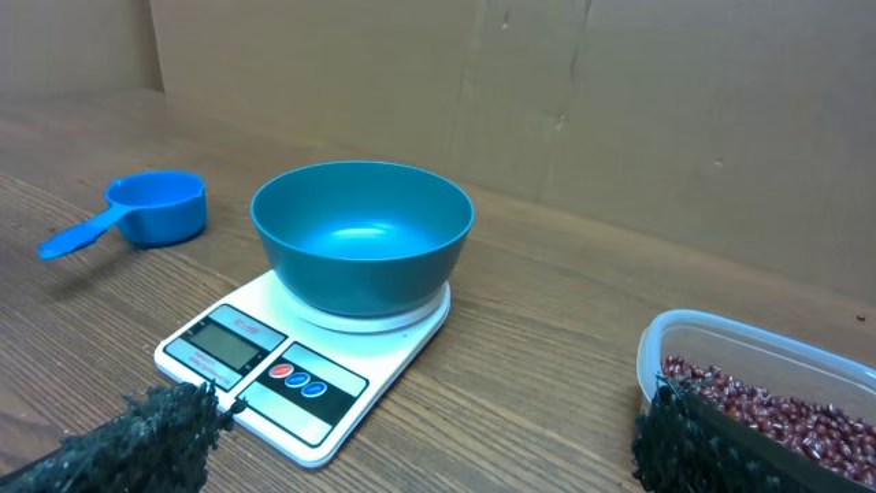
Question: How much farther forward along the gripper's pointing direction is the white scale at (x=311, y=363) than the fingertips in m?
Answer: 0.171 m.

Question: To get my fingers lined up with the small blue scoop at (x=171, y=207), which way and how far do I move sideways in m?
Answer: 0.254 m left.

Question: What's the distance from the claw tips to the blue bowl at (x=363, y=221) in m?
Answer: 0.337 m.

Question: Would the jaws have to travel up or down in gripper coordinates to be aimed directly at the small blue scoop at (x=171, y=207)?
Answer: Down.

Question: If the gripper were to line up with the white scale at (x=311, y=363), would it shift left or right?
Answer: Left.

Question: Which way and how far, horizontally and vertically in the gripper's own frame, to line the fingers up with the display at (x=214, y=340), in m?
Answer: 0.158 m left and 0.122 m down.

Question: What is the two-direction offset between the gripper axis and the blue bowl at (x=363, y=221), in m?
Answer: 0.069 m left and 0.083 m down.

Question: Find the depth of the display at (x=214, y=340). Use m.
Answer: 0.316 m.

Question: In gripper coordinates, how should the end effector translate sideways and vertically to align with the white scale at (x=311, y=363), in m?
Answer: 0.085 m left and 0.130 m down.

